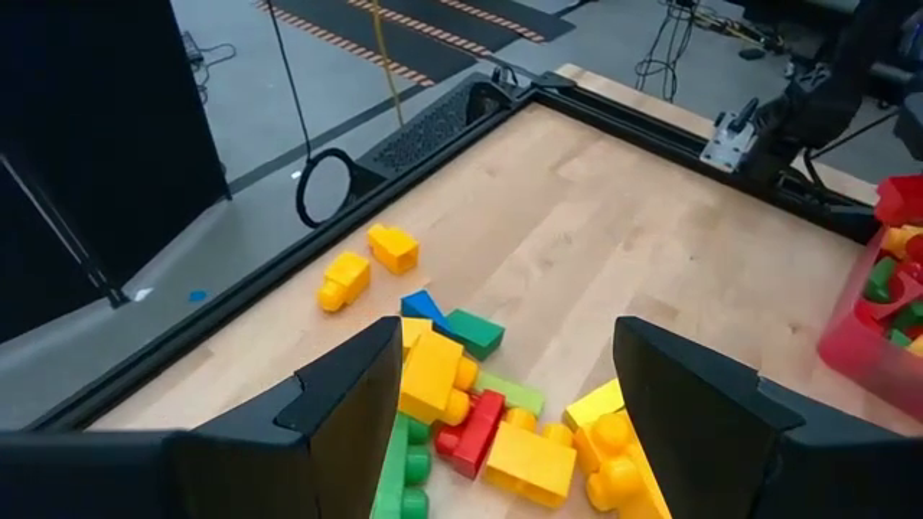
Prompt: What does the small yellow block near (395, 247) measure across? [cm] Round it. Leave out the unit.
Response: 4

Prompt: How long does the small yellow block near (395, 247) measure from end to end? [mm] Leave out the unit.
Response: 64

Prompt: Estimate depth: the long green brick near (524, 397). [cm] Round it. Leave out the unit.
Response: 41

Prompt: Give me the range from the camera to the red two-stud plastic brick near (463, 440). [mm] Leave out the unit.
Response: 361

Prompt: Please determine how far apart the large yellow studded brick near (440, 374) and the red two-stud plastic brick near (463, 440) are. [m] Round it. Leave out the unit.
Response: 0.05

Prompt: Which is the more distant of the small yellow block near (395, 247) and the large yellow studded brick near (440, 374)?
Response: small yellow block

